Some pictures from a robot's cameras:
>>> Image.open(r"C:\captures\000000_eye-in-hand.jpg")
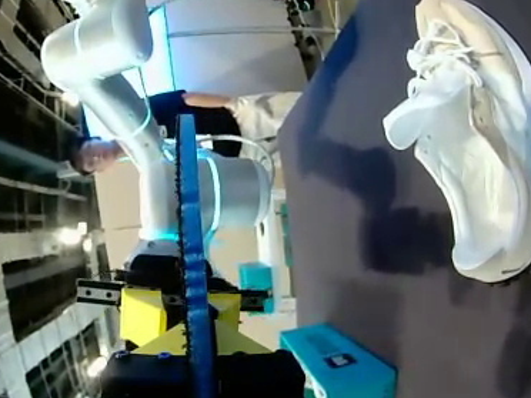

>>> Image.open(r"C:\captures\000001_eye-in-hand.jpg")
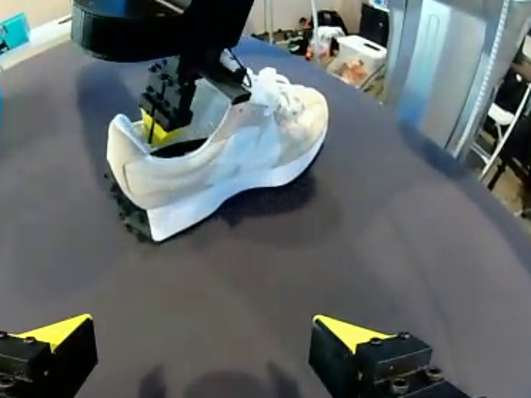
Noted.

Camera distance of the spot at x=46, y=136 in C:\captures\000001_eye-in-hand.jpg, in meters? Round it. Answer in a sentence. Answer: The spot at x=46, y=136 in C:\captures\000001_eye-in-hand.jpg is at a depth of 0.4 m.
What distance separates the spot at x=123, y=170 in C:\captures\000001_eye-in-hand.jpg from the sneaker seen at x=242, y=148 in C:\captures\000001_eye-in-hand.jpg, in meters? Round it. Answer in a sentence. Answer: The spot at x=123, y=170 in C:\captures\000001_eye-in-hand.jpg and the sneaker seen at x=242, y=148 in C:\captures\000001_eye-in-hand.jpg are 0.1 m apart.
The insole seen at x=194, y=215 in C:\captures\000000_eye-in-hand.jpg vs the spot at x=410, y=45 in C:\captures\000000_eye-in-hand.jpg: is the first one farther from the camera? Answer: no
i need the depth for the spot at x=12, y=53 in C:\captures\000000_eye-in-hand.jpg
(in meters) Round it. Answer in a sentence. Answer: The range from the camera to the spot at x=12, y=53 in C:\captures\000000_eye-in-hand.jpg is 3.0 m.
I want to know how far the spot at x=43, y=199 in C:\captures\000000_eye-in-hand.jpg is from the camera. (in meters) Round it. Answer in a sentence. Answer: The spot at x=43, y=199 in C:\captures\000000_eye-in-hand.jpg sits 4.1 m from the camera.
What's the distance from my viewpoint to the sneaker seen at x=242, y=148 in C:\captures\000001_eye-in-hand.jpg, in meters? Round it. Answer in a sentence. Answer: From the lens, the sneaker seen at x=242, y=148 in C:\captures\000001_eye-in-hand.jpg is about 0.3 m away.
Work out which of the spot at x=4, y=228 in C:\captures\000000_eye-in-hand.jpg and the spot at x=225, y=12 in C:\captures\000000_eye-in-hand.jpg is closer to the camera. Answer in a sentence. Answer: The spot at x=4, y=228 in C:\captures\000000_eye-in-hand.jpg and the spot at x=225, y=12 in C:\captures\000000_eye-in-hand.jpg differ in depth, and the closer of them is the spot at x=225, y=12 in C:\captures\000000_eye-in-hand.jpg.
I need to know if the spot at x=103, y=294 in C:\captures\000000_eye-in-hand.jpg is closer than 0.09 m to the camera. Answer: no
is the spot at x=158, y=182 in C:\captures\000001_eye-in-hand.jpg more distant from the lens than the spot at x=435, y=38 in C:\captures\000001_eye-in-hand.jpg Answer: no
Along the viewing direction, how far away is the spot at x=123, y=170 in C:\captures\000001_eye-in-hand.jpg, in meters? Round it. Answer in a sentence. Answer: The camera is separated from the spot at x=123, y=170 in C:\captures\000001_eye-in-hand.jpg by 0.2 m.
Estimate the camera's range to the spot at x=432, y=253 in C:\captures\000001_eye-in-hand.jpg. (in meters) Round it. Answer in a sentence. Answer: The spot at x=432, y=253 in C:\captures\000001_eye-in-hand.jpg lies at roughly 0.3 m from the camera.
